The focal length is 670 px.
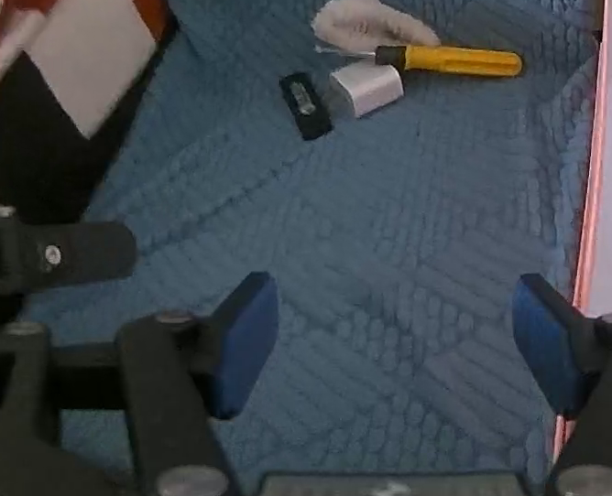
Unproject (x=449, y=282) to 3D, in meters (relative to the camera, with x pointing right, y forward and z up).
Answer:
(0.082, 0.382, -0.021)

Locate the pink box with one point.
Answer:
(597, 218)

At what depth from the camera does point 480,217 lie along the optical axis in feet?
1.35

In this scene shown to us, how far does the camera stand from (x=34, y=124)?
17.97 inches

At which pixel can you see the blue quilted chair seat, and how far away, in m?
(384, 201), 0.442 m

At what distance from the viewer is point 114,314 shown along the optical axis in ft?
1.40

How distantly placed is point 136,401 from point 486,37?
1.578ft

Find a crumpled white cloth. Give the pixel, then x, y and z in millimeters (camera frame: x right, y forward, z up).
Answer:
(374,21), at (51, 488, 172)

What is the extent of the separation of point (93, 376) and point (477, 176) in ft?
1.25

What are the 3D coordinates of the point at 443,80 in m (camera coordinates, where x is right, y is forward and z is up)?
(0.109, 0.510, 0.132)

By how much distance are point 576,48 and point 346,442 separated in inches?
13.31

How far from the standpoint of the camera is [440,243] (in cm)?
40.4

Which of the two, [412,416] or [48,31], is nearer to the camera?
[412,416]

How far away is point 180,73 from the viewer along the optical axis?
1.823ft

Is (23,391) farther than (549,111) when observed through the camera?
No

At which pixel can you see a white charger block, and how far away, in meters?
(368,87), 0.497 meters

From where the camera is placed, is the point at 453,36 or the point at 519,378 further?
the point at 453,36

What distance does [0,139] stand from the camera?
16.98 inches

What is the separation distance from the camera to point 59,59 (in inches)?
18.40

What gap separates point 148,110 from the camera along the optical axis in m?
0.54

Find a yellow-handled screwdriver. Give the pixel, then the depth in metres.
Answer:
(453, 59), 0.489 metres

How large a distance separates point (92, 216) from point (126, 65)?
0.13 m
